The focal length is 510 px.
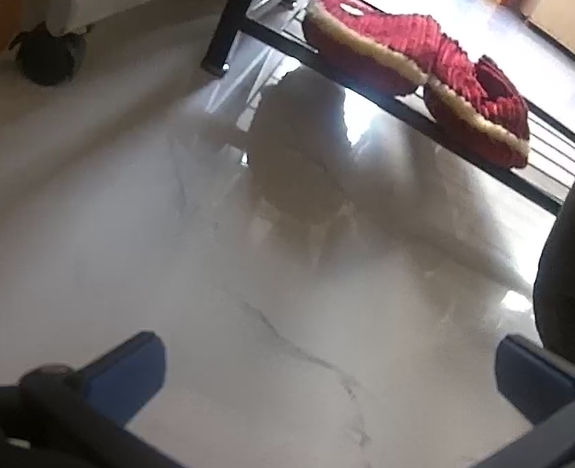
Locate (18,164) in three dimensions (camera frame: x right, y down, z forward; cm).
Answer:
(-16.0, -4.0, 27.1)

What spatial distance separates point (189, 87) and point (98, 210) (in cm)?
17.0

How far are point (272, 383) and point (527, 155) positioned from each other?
31.9 cm

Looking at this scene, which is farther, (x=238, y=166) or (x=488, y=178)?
(x=488, y=178)

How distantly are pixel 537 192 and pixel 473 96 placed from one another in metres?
0.113

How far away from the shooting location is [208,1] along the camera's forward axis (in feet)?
1.835

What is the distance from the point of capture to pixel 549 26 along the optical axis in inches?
89.55

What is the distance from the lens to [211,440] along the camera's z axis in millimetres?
212

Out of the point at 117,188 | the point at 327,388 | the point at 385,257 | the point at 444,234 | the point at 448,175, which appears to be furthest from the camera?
the point at 448,175

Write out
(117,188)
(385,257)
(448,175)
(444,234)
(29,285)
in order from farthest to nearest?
(448,175)
(444,234)
(385,257)
(117,188)
(29,285)

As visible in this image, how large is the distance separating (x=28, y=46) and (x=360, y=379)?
0.311m

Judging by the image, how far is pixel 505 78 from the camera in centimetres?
45.7

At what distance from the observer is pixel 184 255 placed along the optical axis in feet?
0.925

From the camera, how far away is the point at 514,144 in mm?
408

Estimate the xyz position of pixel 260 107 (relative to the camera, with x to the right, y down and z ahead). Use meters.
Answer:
(-0.024, -0.108, 0.431)

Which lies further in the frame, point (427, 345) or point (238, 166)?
point (238, 166)

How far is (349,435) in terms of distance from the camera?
0.243m

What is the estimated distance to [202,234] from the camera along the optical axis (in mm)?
299

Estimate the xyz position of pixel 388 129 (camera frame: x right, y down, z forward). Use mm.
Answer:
(104, -107, 512)

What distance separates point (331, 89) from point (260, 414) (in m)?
0.381

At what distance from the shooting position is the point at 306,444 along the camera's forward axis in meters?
0.230

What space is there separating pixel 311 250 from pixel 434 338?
99mm
